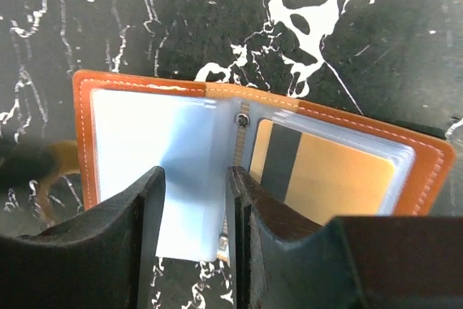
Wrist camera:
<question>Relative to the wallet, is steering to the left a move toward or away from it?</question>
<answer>away from</answer>
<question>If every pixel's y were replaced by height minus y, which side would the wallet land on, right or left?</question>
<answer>right</answer>
